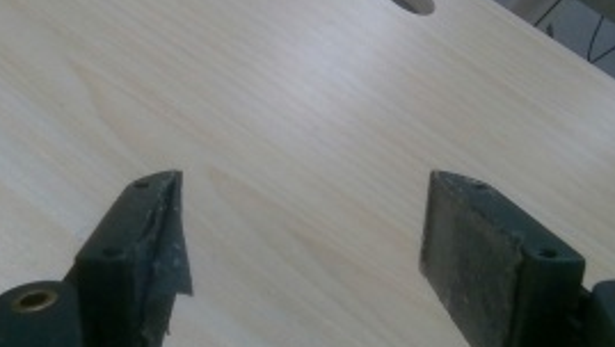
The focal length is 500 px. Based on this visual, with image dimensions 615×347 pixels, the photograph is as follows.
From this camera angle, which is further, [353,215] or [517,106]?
[517,106]

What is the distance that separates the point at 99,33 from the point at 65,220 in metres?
0.113

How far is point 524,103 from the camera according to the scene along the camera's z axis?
38.7 cm

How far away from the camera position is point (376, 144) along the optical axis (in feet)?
0.955

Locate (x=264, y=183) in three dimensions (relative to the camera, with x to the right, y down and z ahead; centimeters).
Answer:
(-2.2, 0.5, 24.0)

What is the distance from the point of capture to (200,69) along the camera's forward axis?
26.7 centimetres

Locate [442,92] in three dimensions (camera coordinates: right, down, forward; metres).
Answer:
(0.091, -0.055, 0.350)

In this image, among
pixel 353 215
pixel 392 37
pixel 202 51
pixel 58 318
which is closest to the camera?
pixel 58 318

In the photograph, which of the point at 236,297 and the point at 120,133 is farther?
the point at 120,133

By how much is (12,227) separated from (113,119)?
68 millimetres

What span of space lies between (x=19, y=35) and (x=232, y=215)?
0.137 m

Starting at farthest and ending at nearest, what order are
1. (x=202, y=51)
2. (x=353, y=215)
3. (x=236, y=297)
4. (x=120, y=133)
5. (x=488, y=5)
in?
(x=488, y=5)
(x=202, y=51)
(x=353, y=215)
(x=120, y=133)
(x=236, y=297)

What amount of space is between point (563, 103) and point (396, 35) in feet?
0.493

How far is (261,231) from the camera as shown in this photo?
8.85 inches

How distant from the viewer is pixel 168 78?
25.3 cm

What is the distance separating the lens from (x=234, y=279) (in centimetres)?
20.6

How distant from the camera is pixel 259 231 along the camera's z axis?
0.224m

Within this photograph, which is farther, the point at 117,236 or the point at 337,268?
the point at 337,268

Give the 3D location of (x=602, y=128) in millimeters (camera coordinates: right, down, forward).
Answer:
(229, -35, 413)

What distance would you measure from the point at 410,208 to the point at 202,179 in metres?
0.114

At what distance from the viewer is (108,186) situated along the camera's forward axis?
20.5 centimetres

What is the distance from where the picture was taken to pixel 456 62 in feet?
1.248

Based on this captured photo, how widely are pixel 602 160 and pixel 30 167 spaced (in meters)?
0.379
